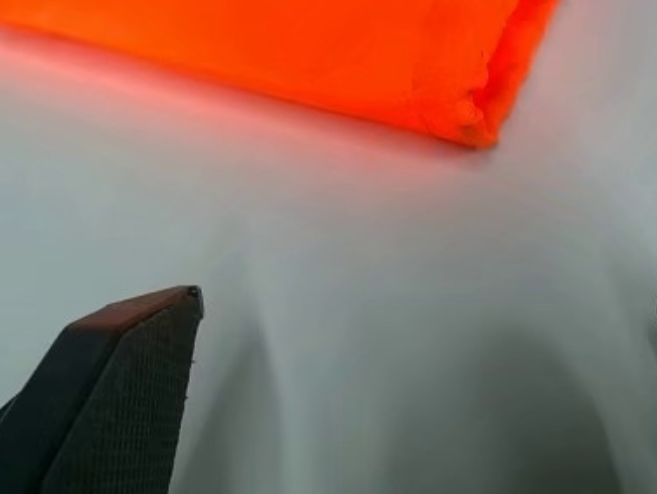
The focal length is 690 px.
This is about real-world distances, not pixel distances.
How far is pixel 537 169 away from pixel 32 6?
152mm

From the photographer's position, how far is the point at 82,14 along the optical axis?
19.6 cm

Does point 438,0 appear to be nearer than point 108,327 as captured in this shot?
No

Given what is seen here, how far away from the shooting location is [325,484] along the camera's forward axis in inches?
4.30

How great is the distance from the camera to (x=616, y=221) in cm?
13.2

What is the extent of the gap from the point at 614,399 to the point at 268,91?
4.19 inches

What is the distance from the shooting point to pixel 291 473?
11.2 centimetres

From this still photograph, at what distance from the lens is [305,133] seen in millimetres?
167

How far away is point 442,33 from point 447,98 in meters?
0.016

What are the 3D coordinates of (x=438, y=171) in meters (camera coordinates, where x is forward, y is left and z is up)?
(0.150, -0.024, 0.017)

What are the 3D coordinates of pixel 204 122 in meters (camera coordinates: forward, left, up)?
(0.179, 0.032, 0.032)

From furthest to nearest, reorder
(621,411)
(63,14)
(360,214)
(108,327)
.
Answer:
(63,14)
(360,214)
(621,411)
(108,327)

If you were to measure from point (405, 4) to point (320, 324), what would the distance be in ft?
0.254

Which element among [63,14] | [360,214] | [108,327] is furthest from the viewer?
[63,14]

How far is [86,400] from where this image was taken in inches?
2.63

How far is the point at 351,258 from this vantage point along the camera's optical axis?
0.138 metres

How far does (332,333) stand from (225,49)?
0.084 meters

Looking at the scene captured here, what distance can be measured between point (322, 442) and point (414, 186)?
6.0 cm

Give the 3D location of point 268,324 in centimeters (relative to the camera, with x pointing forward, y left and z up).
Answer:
(13.1, 1.1, -1.5)

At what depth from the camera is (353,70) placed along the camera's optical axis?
154mm

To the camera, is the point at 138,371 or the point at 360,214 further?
the point at 360,214

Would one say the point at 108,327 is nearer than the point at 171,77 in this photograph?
Yes

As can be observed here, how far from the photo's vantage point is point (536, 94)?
16.3 cm
